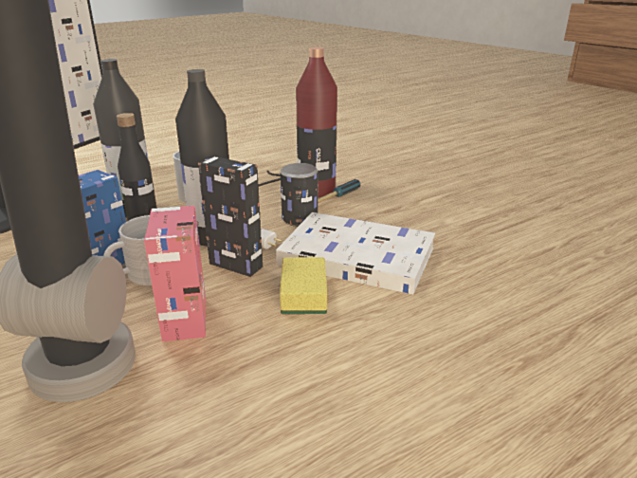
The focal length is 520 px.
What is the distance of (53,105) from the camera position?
1.724 ft

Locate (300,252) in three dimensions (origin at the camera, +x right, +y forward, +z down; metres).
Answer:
(-0.032, 0.892, 0.023)

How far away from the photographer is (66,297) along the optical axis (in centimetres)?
57.5

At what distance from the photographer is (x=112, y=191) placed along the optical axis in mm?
855

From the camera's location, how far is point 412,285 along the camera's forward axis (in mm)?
830

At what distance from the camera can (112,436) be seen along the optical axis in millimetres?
581

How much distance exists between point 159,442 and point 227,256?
1.207 feet

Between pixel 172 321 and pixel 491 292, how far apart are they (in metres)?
0.491

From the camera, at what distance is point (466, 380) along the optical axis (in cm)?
66.9

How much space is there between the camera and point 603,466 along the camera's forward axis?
561mm

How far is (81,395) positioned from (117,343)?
76 mm

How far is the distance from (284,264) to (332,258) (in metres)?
0.084

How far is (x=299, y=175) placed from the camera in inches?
39.17

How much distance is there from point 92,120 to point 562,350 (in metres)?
1.109

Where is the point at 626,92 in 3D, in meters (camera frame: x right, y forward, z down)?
(1.147, 2.032, -0.548)

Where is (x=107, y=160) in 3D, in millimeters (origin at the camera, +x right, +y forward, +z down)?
(-425, 1033, -158)

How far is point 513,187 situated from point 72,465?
1.042 meters

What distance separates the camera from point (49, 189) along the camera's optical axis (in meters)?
0.543
